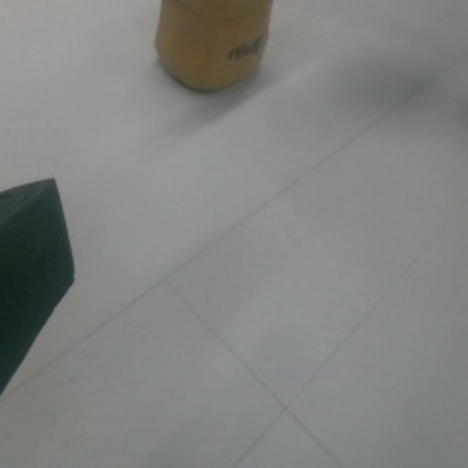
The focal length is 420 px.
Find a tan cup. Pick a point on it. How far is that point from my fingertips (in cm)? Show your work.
Where the fingertips would meet: at (272, 215), depth ≈ 10.8 cm
Tan cup: at (211, 34), depth ≈ 28.0 cm
Forward = object depth - fingertip depth = 28.0 - 10.8 = 17.2 cm
Right of the fingertips ≈ -3.3 cm
Down from the fingertips ≈ -12.8 cm
Straight-line distance = sqrt(forward^2 + right^2 + down^2) = sqrt(17.2^2 + (-3.3)^2 + (-12.8)^2) = 21.7 cm
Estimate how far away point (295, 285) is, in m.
0.25
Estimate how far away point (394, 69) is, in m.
0.38
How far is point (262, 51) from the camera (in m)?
0.32
